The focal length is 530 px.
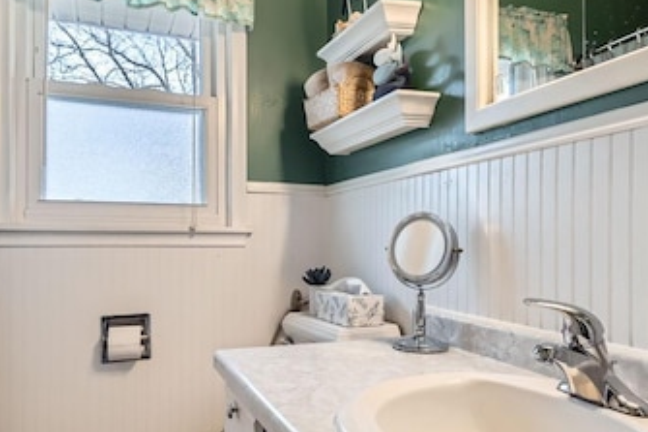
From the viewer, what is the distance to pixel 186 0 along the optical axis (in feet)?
6.00

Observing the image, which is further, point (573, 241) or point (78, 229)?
point (78, 229)

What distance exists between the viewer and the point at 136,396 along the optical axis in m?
1.75

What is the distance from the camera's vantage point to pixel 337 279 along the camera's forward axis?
1929mm

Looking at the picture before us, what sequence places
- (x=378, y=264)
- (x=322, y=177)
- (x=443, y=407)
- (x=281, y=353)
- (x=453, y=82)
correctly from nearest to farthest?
(x=443, y=407) < (x=281, y=353) < (x=453, y=82) < (x=378, y=264) < (x=322, y=177)

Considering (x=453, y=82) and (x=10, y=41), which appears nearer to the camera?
(x=453, y=82)

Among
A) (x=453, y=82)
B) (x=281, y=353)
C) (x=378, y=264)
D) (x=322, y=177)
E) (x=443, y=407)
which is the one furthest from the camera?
(x=322, y=177)

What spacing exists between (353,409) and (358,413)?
0.02 m

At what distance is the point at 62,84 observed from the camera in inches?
70.5

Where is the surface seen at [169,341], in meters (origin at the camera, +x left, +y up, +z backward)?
(0.54, -0.44, -1.81)

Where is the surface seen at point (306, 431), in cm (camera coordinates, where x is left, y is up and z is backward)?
(2, -29, -68)

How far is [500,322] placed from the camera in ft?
3.80

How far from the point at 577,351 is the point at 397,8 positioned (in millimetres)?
1047

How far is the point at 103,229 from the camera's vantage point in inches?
69.2

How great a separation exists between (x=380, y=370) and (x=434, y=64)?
832 millimetres

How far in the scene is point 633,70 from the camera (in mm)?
899

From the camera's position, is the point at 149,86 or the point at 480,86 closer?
the point at 480,86

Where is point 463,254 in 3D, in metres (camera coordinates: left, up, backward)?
(-0.34, -0.10, -1.29)

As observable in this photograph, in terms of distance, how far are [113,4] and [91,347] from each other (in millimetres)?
1160

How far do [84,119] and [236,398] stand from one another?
4.06 ft

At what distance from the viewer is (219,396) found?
6.08 ft

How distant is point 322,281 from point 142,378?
2.30ft

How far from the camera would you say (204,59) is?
1986 millimetres
